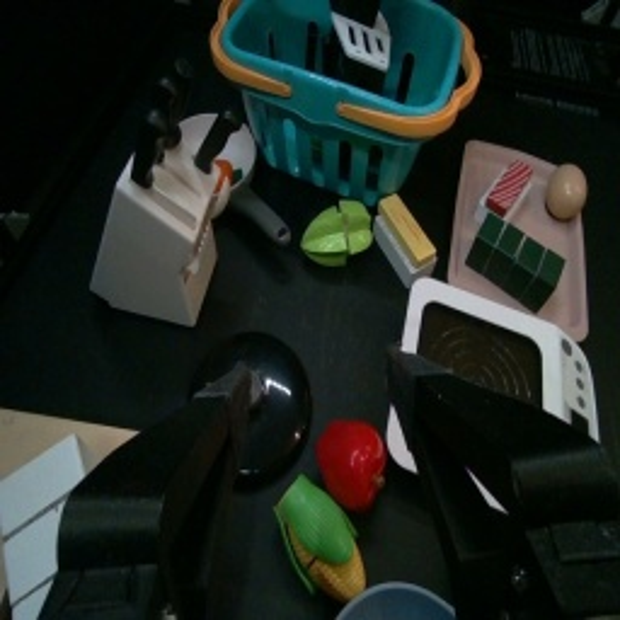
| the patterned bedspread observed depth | No patterned bedspread visible. |
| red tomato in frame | Yes. |
